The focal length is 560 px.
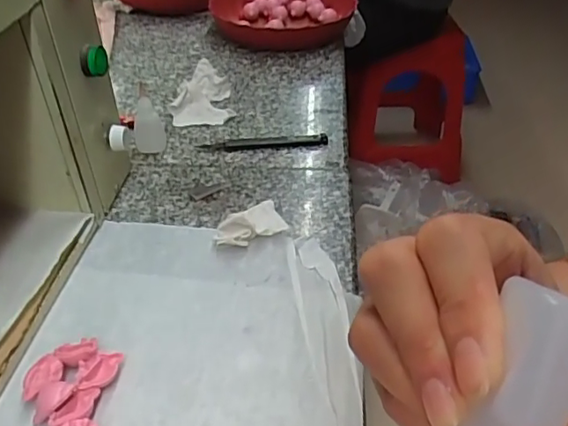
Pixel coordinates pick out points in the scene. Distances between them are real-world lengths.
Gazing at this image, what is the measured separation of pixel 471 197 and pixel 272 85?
96.3 cm

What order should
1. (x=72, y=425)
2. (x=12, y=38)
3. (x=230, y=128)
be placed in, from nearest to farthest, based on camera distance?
(x=72, y=425), (x=12, y=38), (x=230, y=128)

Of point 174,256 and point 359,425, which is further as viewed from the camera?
point 174,256

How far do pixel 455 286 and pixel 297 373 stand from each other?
0.303 m

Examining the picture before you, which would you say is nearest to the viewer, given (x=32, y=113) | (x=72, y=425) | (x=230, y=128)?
(x=72, y=425)

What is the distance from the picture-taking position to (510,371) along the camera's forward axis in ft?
0.405

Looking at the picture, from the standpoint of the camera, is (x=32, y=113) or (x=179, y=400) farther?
(x=32, y=113)

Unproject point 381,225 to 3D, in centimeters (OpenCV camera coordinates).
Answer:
(23.7, 3.1, 135.6)

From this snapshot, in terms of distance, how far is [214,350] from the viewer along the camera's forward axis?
439 mm

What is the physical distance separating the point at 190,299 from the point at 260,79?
0.450 metres

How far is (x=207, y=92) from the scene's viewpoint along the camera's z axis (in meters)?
0.782

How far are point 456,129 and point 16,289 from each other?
1741mm

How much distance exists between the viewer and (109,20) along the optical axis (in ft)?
3.264

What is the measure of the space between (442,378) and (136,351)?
13.52 inches

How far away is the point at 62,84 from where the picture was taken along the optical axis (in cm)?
48.6

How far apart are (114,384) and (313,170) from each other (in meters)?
0.330

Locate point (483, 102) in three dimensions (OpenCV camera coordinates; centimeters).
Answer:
(91.9, -51.0, 258.8)

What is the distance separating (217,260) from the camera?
0.521m

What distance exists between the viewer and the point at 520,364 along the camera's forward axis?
12.3 centimetres

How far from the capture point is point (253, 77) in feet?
2.775

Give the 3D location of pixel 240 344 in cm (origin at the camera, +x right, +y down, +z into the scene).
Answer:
(-3.4, 10.4, 44.2)

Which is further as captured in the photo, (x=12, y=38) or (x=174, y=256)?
(x=174, y=256)

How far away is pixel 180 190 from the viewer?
2.004 feet
